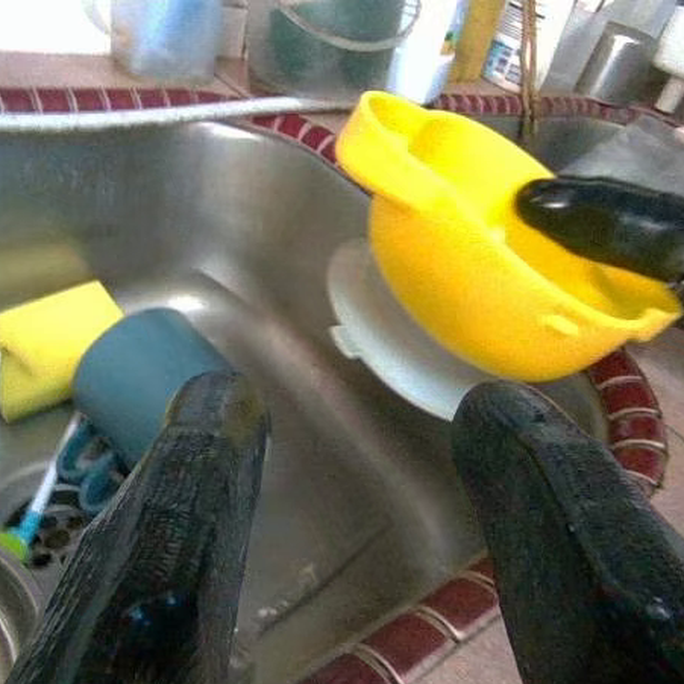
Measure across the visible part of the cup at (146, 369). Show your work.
Physical size ≈ 7.6 cm
Edges: (94, 424), (190, 325)
Size in the image = √((190 − 94)² + (424 − 325)²) = 138 px
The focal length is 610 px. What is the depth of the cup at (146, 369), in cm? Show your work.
Depth = focal length × physical size ÷ size in the image = 610 × 7.6 ÷ 138 = 33.6 cm
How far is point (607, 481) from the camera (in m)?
0.070
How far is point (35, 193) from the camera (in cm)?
34.3
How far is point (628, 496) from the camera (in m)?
0.068
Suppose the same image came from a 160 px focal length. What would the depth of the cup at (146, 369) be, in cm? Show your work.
Depth = focal length × physical size ÷ size in the image = 160 × 7.6 ÷ 138 = 8.8 cm
